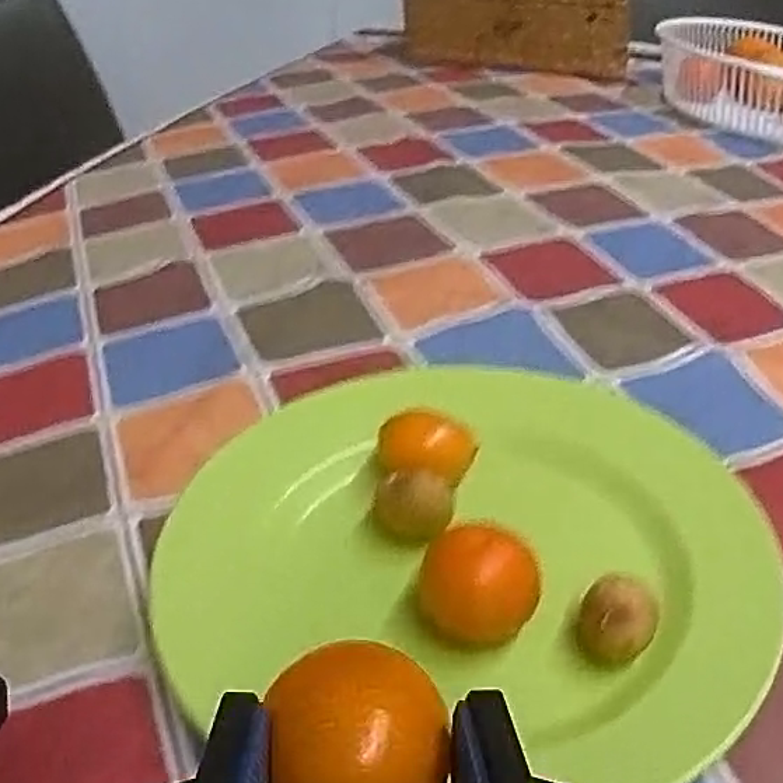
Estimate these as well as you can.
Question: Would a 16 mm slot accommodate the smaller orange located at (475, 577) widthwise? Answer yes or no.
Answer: no

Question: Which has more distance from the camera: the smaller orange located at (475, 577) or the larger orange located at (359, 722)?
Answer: the smaller orange

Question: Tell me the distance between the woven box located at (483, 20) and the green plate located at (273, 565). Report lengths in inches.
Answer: 30.9 in

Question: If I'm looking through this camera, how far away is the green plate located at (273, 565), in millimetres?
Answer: 309 mm

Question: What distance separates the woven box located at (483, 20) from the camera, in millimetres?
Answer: 851 mm

